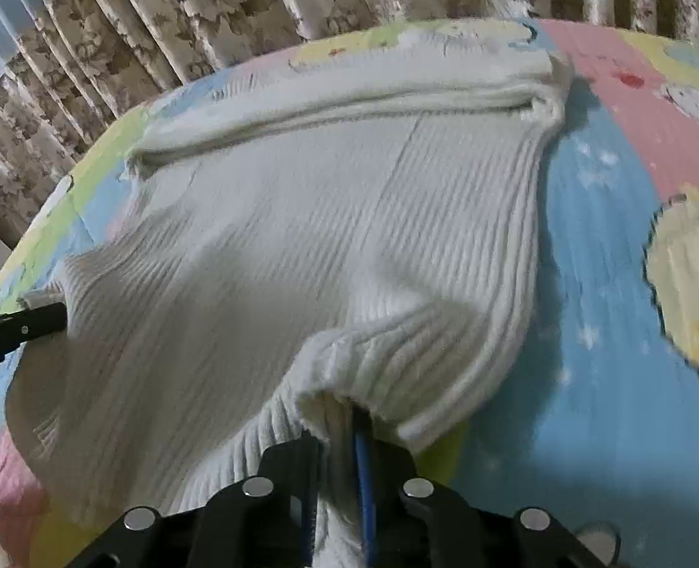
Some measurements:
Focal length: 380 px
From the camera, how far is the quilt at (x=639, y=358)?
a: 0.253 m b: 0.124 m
b
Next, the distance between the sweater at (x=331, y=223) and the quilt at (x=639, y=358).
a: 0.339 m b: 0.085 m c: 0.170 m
c
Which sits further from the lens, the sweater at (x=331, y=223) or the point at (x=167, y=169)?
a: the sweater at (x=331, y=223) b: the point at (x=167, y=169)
b
